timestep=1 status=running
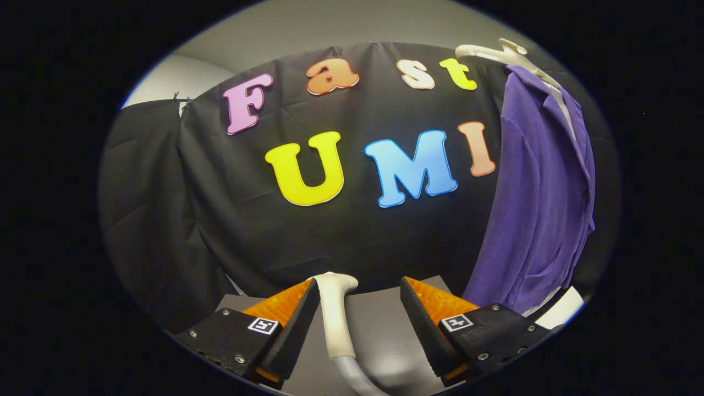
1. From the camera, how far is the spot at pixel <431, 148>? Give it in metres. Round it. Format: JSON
{"estimate_m": 0.67}
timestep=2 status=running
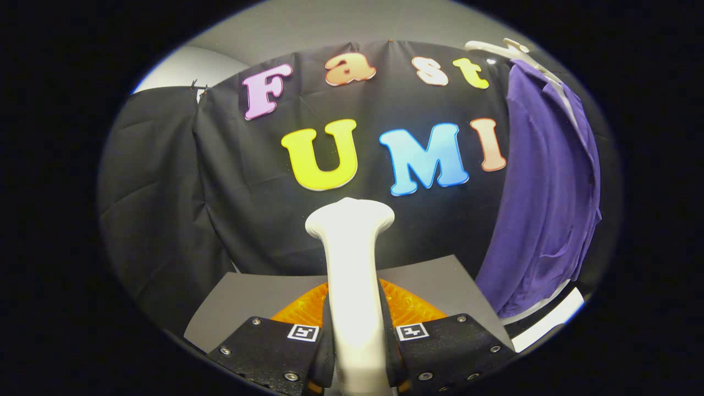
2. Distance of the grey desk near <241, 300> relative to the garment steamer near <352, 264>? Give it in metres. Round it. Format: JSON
{"estimate_m": 0.32}
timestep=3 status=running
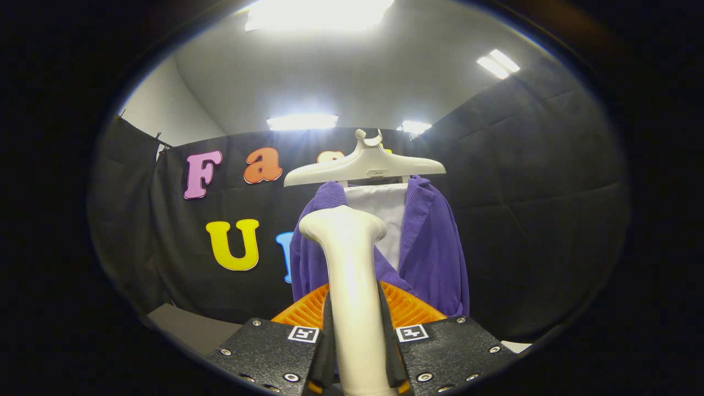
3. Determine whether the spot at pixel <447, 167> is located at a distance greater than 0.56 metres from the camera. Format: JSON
{"estimate": true}
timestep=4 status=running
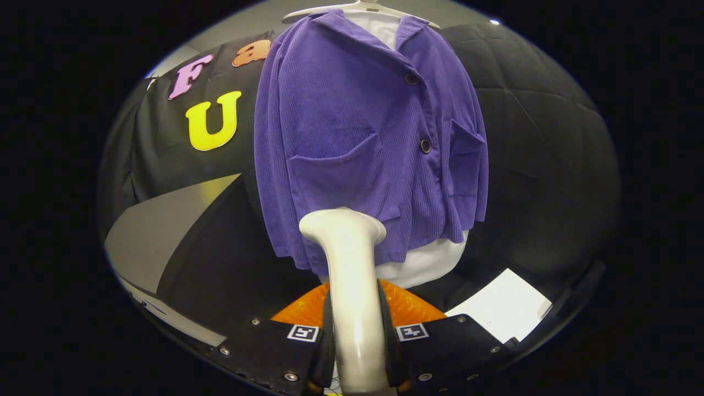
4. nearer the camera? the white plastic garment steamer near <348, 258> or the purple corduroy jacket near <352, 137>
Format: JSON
{"estimate": "white plastic garment steamer"}
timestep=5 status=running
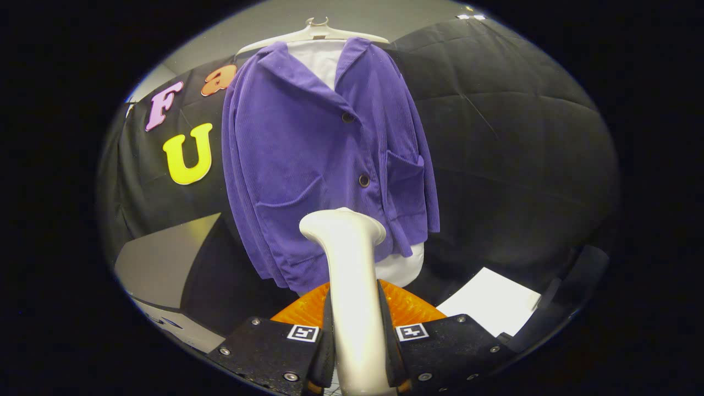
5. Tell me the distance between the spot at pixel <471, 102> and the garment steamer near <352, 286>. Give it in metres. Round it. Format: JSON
{"estimate_m": 0.77}
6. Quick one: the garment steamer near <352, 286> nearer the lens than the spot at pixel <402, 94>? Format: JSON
{"estimate": true}
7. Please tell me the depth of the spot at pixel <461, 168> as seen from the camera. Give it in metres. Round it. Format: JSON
{"estimate_m": 0.64}
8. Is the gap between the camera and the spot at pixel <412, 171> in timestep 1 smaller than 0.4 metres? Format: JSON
{"estimate": false}
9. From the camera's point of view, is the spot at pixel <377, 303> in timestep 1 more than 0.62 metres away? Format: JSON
{"estimate": false}
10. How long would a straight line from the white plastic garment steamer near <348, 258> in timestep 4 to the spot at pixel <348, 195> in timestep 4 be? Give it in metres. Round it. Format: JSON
{"estimate_m": 0.14}
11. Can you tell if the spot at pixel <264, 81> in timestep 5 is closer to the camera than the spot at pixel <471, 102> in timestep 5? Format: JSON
{"estimate": true}
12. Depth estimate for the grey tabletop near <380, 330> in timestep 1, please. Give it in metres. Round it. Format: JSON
{"estimate_m": 0.22}
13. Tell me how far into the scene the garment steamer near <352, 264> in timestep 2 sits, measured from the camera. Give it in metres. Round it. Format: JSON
{"estimate_m": 0.12}
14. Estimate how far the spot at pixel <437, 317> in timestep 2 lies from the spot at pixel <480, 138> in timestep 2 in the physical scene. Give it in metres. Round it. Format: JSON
{"estimate_m": 0.88}
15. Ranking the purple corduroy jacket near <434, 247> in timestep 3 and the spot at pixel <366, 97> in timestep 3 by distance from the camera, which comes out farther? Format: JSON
{"estimate": "spot at pixel <366, 97> in timestep 3"}
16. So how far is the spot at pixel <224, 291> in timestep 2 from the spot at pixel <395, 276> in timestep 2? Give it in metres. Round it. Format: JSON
{"estimate_m": 0.39}
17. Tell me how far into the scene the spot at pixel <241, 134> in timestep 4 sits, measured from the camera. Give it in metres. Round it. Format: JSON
{"estimate_m": 0.63}
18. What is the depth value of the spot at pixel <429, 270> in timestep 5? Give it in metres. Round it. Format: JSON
{"estimate_m": 0.94}
